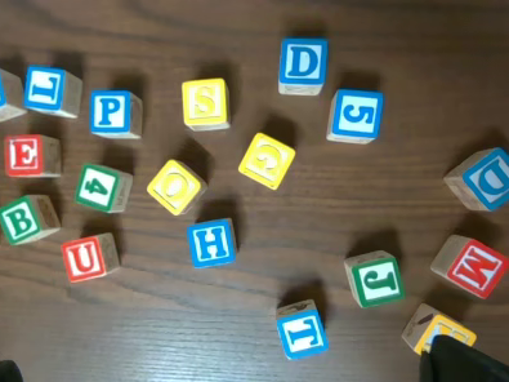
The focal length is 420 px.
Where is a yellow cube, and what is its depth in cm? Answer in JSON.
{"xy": [268, 159], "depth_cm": 28.6}
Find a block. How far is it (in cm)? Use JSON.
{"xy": [486, 181], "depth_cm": 26.7}
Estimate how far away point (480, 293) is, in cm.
27.2
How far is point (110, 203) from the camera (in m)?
0.307
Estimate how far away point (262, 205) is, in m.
0.320
